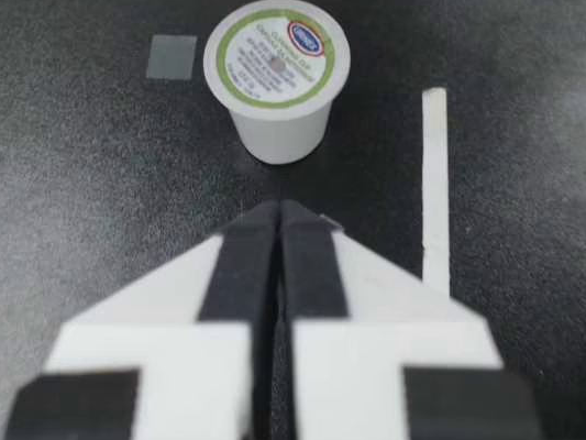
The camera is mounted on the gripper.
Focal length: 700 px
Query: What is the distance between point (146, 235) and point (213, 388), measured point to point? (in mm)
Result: I get 198 millimetres.
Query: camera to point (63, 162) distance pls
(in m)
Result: About 0.267 metres from the camera.
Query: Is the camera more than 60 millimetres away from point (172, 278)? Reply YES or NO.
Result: YES
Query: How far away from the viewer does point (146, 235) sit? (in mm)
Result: Approximately 254 millimetres.
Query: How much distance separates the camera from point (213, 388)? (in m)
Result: Close to 0.062 metres.
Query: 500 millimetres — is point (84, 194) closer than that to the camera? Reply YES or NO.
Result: YES
